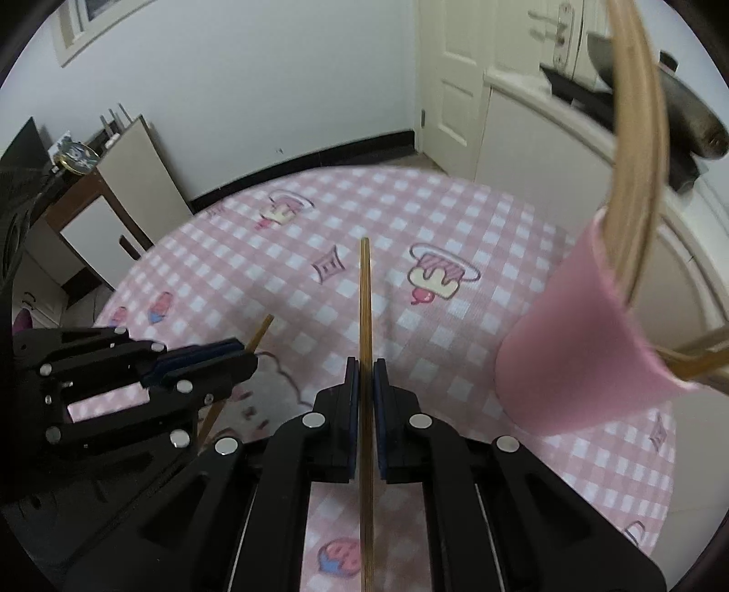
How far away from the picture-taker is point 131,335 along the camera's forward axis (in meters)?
0.185

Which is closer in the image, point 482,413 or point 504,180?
point 482,413

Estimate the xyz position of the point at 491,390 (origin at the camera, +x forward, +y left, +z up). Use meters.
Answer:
(0.148, -0.076, -0.055)

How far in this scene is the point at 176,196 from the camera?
1096 mm

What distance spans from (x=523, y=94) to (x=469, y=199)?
0.793 feet

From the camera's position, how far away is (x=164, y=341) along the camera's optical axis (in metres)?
0.180

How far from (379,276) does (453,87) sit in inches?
50.53

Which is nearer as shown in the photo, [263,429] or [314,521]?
[314,521]

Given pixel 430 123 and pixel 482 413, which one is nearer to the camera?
pixel 482 413

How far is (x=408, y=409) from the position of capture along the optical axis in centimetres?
8.8

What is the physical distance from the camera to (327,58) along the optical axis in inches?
38.33

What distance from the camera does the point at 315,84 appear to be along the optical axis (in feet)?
3.521

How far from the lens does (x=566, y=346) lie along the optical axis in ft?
0.268

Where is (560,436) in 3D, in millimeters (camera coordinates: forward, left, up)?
(125, -120, -85)

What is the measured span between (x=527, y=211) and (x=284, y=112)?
135.7 centimetres

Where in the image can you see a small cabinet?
(105, 213)

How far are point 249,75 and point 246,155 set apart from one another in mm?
443

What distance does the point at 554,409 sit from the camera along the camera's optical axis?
98 mm
